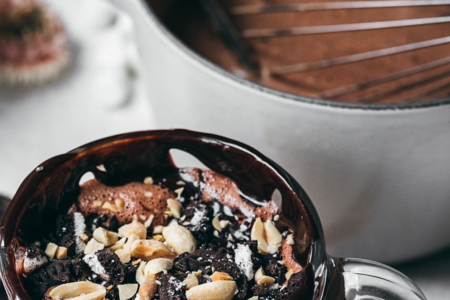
Measured point to point, the peanut half seen at (79, 294) and pixel (265, 107) are 9.8 centimetres apart.
The distance from the camera to the peanut half seen at (79, 294) comes out to 35.8 centimetres.
Pixel (136, 231) lies at roughly 37.8 centimetres from the camera.
